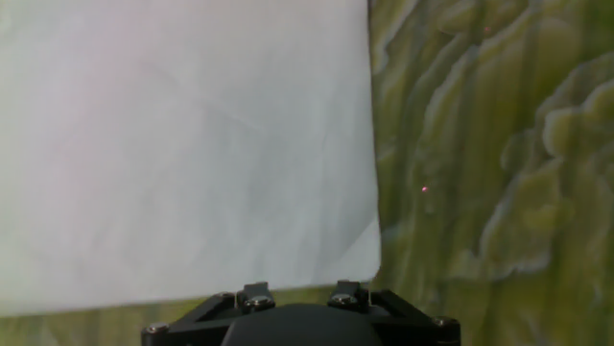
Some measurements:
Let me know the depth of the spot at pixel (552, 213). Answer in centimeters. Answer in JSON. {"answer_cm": 31.2}
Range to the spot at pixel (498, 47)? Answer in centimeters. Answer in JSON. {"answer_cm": 30.6}
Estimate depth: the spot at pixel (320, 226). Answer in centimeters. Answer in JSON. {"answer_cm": 30.7}
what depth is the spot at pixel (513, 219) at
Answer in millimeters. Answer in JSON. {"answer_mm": 312}
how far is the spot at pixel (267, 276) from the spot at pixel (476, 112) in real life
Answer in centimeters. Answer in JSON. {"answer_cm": 18.8}
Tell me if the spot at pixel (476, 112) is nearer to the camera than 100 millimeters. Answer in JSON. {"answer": false}
